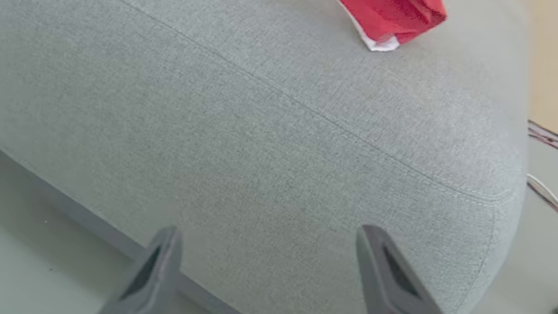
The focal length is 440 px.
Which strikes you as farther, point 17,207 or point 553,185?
point 553,185

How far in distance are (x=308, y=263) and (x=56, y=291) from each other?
318mm

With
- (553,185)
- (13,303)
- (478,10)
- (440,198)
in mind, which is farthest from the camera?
(553,185)

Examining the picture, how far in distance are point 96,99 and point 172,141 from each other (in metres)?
0.086

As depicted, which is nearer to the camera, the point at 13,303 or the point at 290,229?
the point at 290,229

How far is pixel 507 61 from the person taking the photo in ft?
1.833

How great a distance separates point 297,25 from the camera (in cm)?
42.0

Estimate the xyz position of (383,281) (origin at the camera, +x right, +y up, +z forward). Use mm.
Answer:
(23, -28, 95)

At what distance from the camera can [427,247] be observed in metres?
0.347

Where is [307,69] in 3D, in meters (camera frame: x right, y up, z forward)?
(0.024, 0.073, 0.386)

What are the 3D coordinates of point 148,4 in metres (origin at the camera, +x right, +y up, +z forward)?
(-0.114, 0.131, 0.402)

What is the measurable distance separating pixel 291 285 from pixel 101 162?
8.71 inches

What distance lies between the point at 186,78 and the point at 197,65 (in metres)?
0.015

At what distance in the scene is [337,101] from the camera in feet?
1.224

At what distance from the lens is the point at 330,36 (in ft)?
1.383

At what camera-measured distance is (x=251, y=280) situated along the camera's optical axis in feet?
1.329

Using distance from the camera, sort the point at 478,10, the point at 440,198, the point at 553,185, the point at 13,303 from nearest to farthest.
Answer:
the point at 440,198 → the point at 13,303 → the point at 478,10 → the point at 553,185

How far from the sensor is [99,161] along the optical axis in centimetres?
43.2

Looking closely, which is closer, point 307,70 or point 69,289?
point 307,70

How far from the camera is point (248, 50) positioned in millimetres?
388

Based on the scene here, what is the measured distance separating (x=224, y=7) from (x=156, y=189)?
0.577ft

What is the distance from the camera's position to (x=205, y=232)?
406 millimetres

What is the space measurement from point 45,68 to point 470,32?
1.575ft
